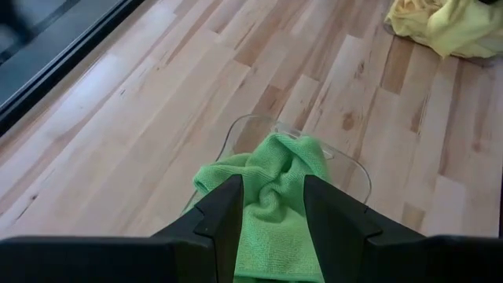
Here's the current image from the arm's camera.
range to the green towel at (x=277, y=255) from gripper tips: 0.15 m
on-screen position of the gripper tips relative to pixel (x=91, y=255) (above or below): above
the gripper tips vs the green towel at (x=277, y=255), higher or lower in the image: higher
